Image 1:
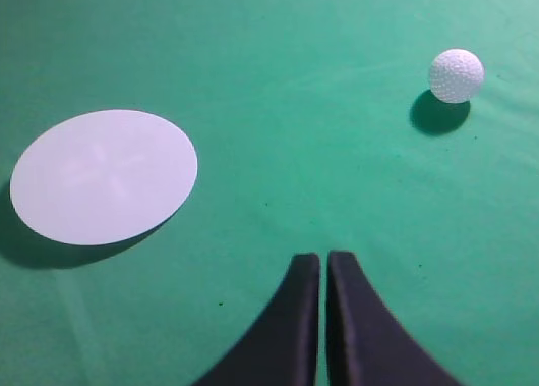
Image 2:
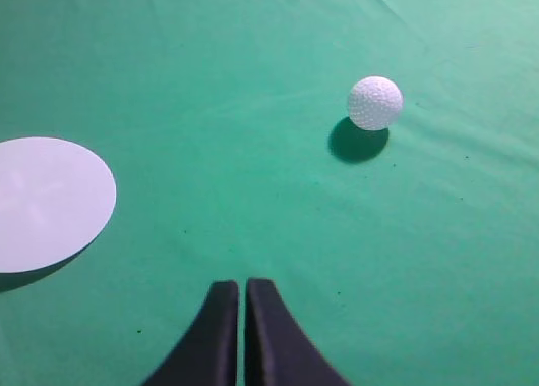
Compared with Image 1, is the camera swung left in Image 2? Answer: no
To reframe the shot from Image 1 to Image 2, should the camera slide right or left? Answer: right
